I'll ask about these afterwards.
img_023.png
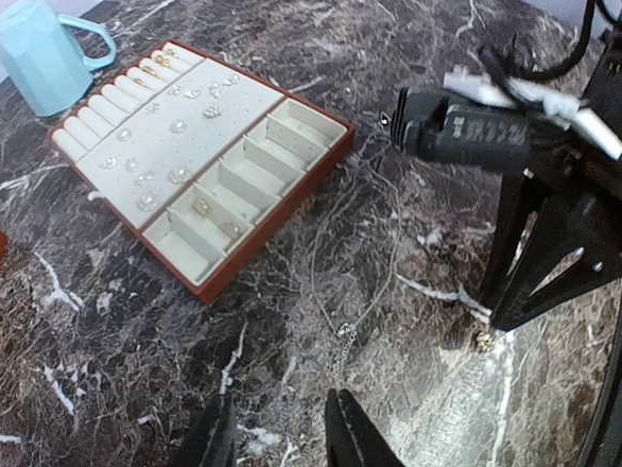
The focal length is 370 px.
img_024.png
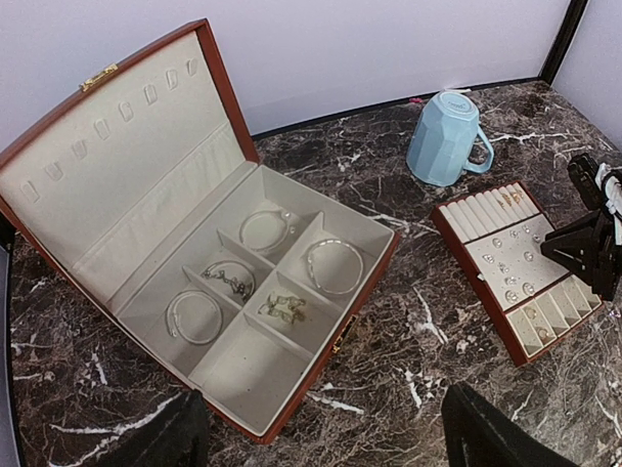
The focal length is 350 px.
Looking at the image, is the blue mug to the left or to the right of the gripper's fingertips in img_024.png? right
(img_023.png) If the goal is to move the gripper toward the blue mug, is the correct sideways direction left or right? left
